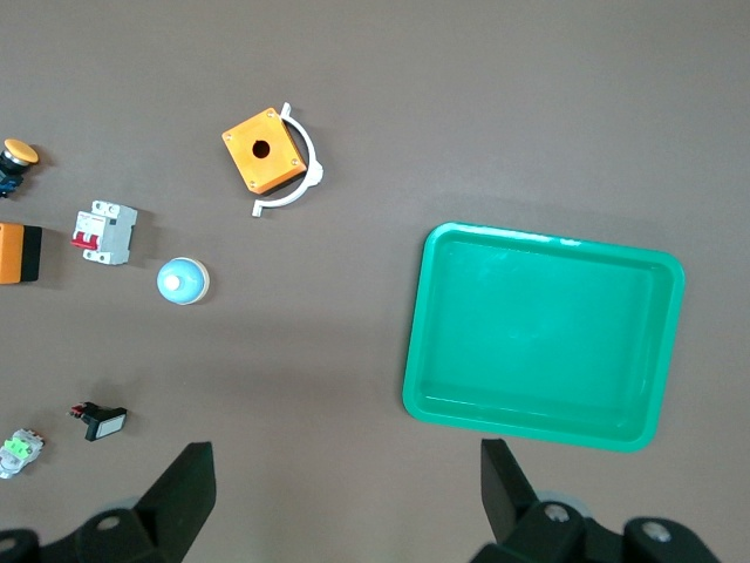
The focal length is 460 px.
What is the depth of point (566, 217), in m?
0.590
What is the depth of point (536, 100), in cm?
58.1
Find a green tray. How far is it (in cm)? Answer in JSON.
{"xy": [543, 334], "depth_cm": 60.1}
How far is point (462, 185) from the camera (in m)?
0.593
